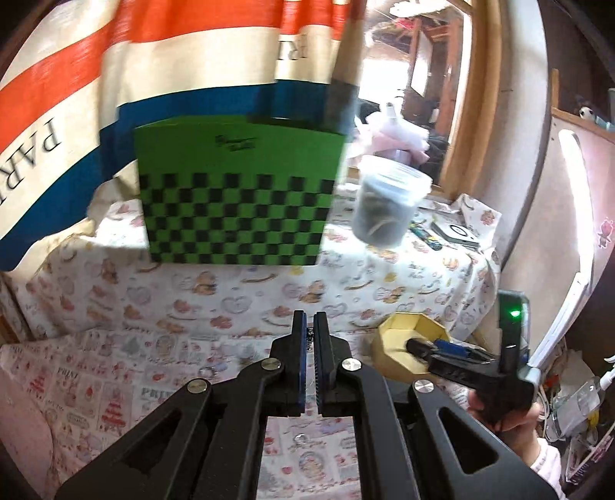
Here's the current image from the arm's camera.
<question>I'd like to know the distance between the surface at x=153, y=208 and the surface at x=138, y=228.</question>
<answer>104 mm</answer>
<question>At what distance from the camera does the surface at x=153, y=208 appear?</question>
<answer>168 mm</answer>
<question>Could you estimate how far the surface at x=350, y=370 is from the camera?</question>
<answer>75 mm</answer>
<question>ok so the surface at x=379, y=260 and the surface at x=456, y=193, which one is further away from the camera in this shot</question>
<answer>the surface at x=456, y=193</answer>
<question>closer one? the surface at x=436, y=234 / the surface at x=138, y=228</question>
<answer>the surface at x=138, y=228</answer>
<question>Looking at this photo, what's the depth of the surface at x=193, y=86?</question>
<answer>195 mm</answer>
